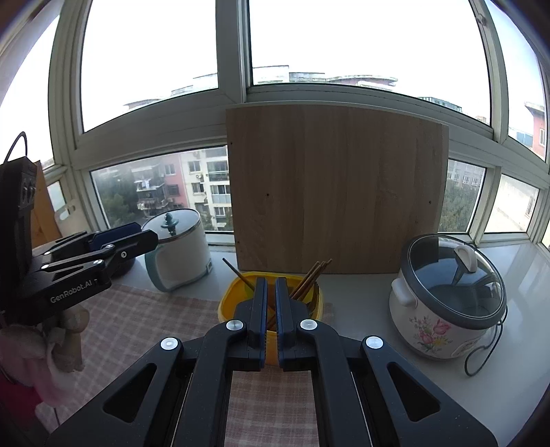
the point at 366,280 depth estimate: 19.7 inches
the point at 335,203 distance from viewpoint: 18.3 inches
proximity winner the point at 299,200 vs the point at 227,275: the point at 299,200
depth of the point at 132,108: 18.6 inches
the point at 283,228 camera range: 19.9 inches
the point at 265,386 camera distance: 11.4 inches
